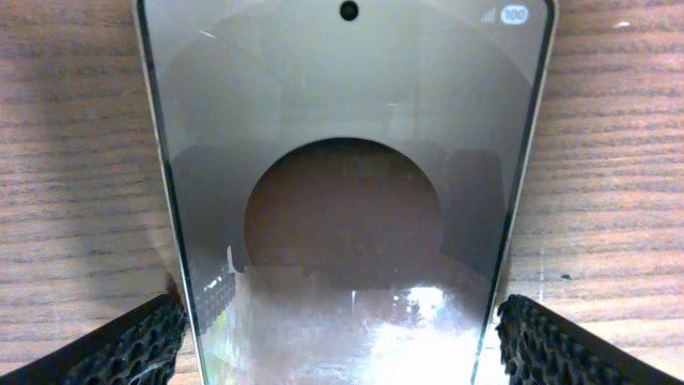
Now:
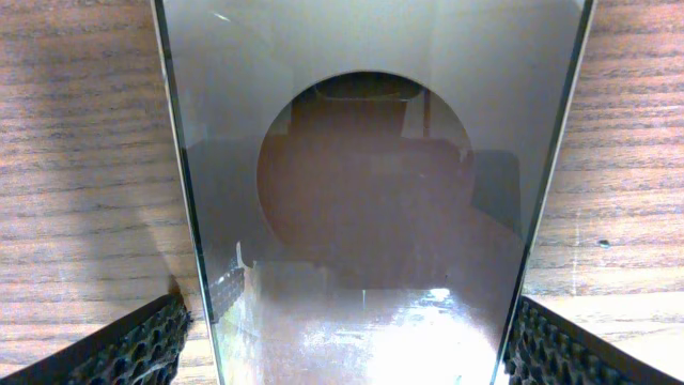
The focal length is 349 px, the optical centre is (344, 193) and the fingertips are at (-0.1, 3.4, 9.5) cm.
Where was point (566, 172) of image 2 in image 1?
[529, 216]
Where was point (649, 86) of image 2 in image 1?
[599, 140]
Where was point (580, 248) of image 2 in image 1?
[545, 282]
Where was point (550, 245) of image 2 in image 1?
[518, 280]
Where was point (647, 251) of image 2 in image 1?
[605, 284]
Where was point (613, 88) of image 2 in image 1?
[568, 142]
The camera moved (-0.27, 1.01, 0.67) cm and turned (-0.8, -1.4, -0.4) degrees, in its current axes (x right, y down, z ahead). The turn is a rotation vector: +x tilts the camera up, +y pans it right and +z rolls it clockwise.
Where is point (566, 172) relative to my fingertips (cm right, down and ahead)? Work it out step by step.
In image 1: (529, 216)
Lens distortion: small
Without the rotation = (529, 216) rotated by (0.8, 1.4, 0.4) degrees = (540, 213)
Parallax in y = 213 - 172 = 41 px
Pixels from centre = 213 - 193 = 20 px
Depth = (focal length * move down - pixels from centre * move ahead) / parallax = (349 * 1.01 - 20 * 0.67) / 41 = (352.49 - 13.4) / 41 = 339.09 / 41 = 8.3 cm
Right of the camera = (x - centre x) * depth / focal length = (566 - 344) * 8.3 / 349 = 5.3 cm
Down from the camera = (y - centre y) * depth / focal length = (172 - 193) * 8.3 / 349 = -0.5 cm
Offset = (right, down, depth) - fingertips = (5.3, -0.5, 8.3) - (-0.1, 3.4, 9.5) = (5.4, -3.9, -1.2) cm
Would the fingertips close on that exact spot? no
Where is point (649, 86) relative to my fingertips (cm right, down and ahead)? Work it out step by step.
In image 1: (599, 140)
Lens distortion: small
Without the rotation = (599, 140) rotated by (0.8, 1.4, 0.4) degrees = (613, 136)
Parallax in y = 136 - 86 = 50 px
Pixels from centre = 136 - 193 = -57 px
Depth = (focal length * move down - pixels from centre * move ahead) / parallax = (349 * 1.01 - (-57) * 0.67) / 50 = (352.49 - (-38.19)) / 50 = 390.68 / 50 = 7.8 cm
Right of the camera = (x - centre x) * depth / focal length = (649 - 344) * 7.8 / 349 = 6.8 cm
Down from the camera = (y - centre y) * depth / focal length = (86 - 193) * 7.8 / 349 = -2.4 cm
Offset = (right, down, depth) - fingertips = (6.8, -2.4, 7.8) - (-0.1, 3.4, 9.5) = (6.9, -5.8, -1.7) cm
Would the fingertips close on that exact spot? no
